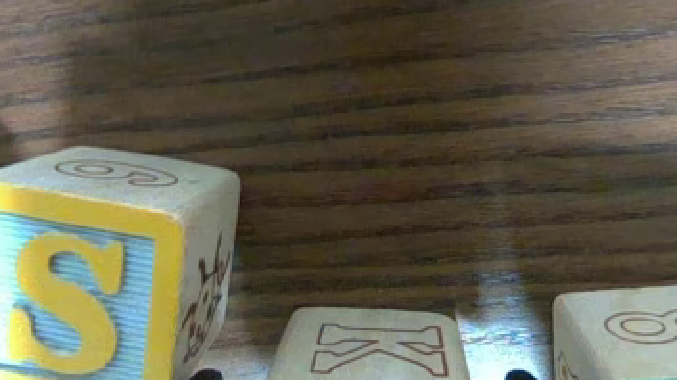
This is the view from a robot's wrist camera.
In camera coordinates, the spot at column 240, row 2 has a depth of 0.10 m.
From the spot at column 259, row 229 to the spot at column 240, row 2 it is 0.04 m.
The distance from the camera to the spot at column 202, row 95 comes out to 0.11 m.
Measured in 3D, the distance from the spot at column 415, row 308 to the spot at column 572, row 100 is 0.04 m.
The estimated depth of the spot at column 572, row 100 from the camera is 0.10 m.
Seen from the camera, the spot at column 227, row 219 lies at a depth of 0.10 m.
